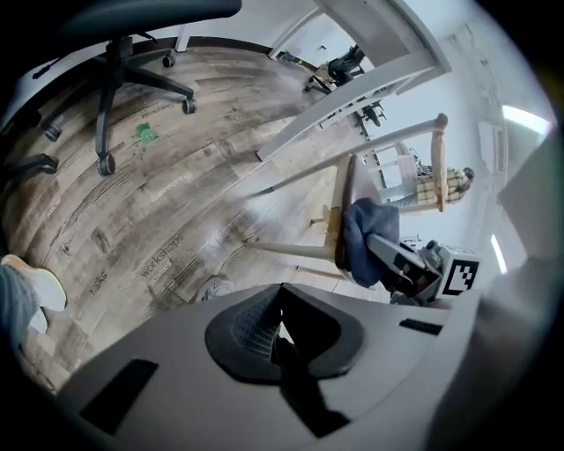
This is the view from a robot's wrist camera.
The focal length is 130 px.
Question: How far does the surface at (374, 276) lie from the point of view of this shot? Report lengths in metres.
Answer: Approx. 0.193 m

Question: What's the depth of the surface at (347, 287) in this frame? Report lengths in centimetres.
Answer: Approx. 107.2 cm

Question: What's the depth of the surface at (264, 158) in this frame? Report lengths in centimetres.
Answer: Approx. 59.0 cm

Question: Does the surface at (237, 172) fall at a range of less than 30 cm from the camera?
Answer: Nope

